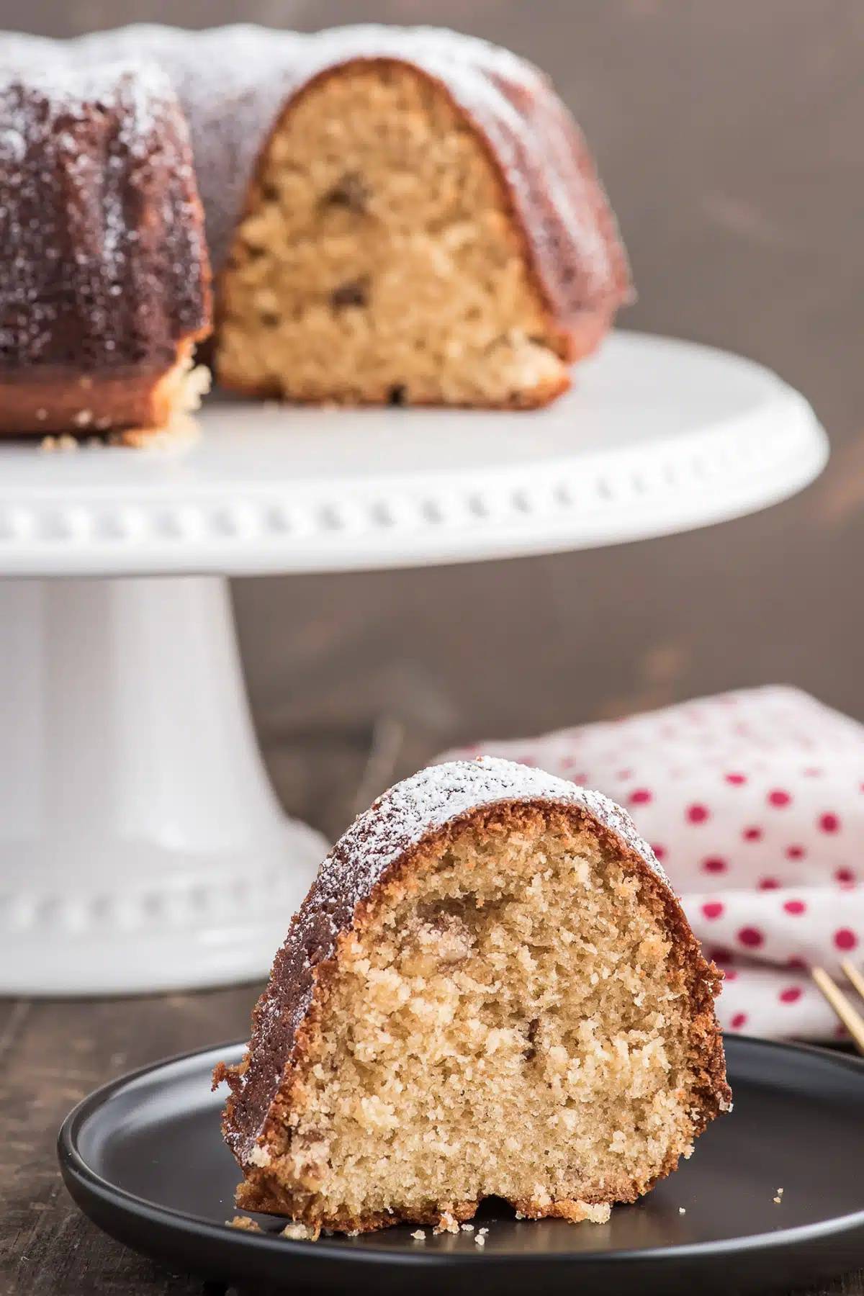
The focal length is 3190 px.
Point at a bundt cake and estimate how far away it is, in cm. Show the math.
Position in the image: (478, 1017)
Opposite edges: (237, 1195), (661, 876)
Apparent size = sqrt((661 - 237)^2 + (1195 - 876)^2) = 531 px
Real size: about 9.3 cm
Depth = focal length * real size / apparent size = 3190 * 9.3 / 531 = 55.9 cm
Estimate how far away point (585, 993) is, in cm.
56.6
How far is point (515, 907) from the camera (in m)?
0.560
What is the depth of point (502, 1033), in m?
0.563
